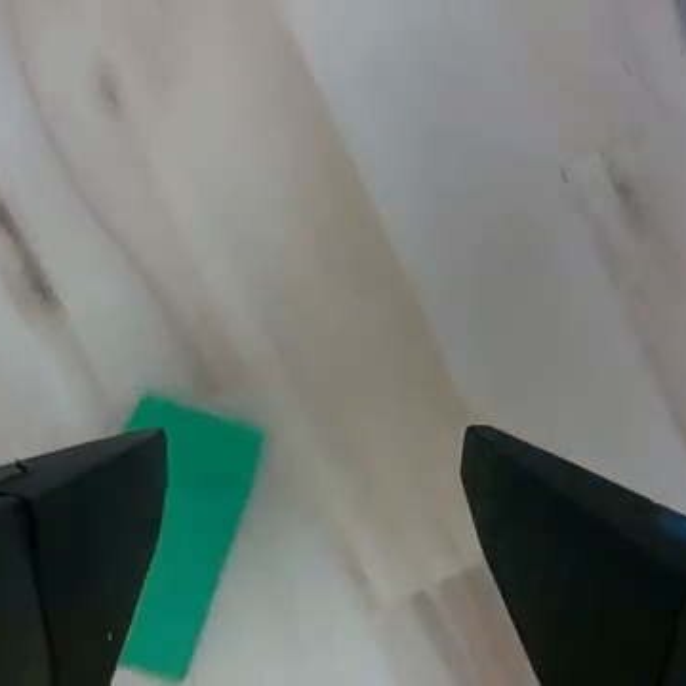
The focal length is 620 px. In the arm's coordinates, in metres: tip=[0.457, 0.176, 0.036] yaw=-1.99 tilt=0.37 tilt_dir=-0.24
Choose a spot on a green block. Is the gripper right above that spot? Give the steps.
Green block: pixel (212, 441)
Spot straight below the gripper: (313, 431)
Offset right in the picture ≈ -0.023 m
Offset up in the picture ≈ -0.002 m
Picture right, in the arm's axes = (cos(yaw), sin(yaw)) = (cos(-1.99), sin(-1.99)) = (-0.407, -0.913)
Picture up, in the arm's axes = (-sin(yaw), cos(yaw)) = (0.913, -0.407)
Move = offset right · picture right + offset up · picture up = -0.023 · (-0.407, -0.913) + (-0.002) · (0.913, -0.407) = (0.008, 0.022) m
New position = tip + move = (0.457, 0.176) + (0.008, 0.022) = (0.465, 0.198) m
Distance to move = √(0.008² + 0.022²) = 0.023 m
Lined up (within 0.02 m)? 0.023 ≥ 0.02, so no
